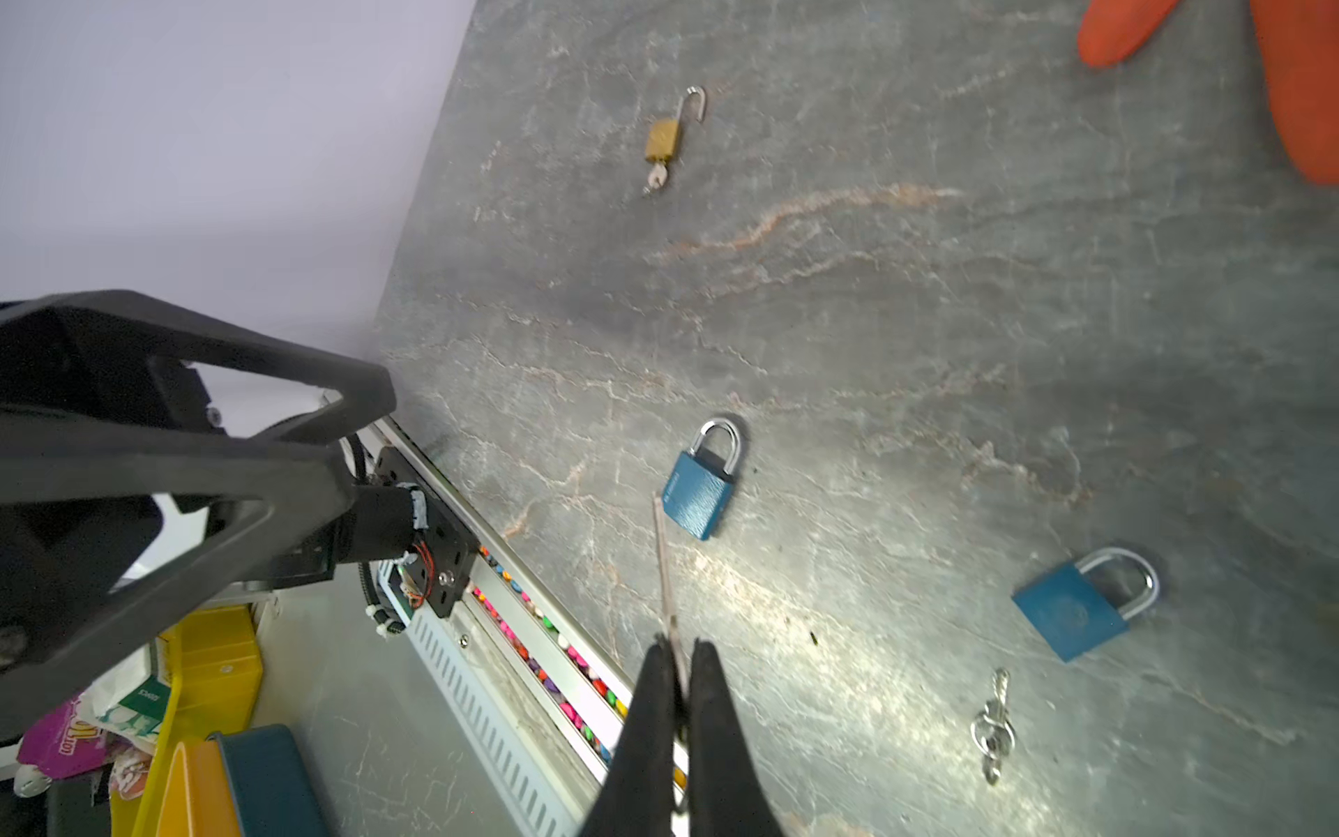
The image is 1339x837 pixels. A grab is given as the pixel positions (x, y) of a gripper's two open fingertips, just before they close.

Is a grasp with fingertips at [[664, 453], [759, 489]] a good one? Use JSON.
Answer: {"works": true}

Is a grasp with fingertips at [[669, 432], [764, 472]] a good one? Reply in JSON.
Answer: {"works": false, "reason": "slips"}

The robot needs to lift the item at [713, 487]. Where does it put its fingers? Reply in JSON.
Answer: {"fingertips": [[667, 465], [742, 518]]}

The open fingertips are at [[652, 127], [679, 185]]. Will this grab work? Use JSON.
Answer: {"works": true}

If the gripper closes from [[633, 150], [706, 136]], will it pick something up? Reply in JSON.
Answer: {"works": true}

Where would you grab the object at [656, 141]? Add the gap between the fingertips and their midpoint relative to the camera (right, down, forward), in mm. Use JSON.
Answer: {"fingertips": [[642, 156], [690, 153]], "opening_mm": 45, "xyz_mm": [-8, -165, 334]}

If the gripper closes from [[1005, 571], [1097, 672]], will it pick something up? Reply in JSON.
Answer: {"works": true}

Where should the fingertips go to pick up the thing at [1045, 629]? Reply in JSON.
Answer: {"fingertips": [[1041, 538], [1149, 667]]}

